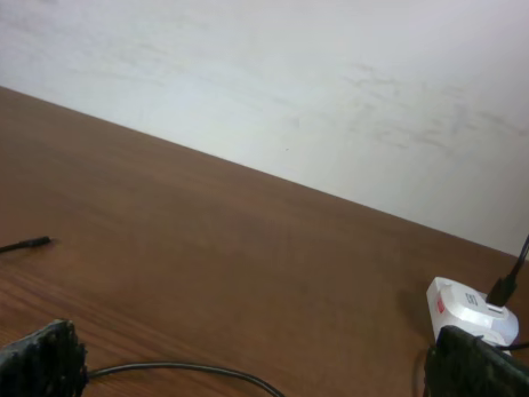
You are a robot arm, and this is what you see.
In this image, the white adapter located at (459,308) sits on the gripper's right.
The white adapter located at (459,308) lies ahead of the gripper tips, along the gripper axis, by 19.6 cm.
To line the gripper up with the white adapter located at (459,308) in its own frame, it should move 18.1 cm right and 15.4 cm down.
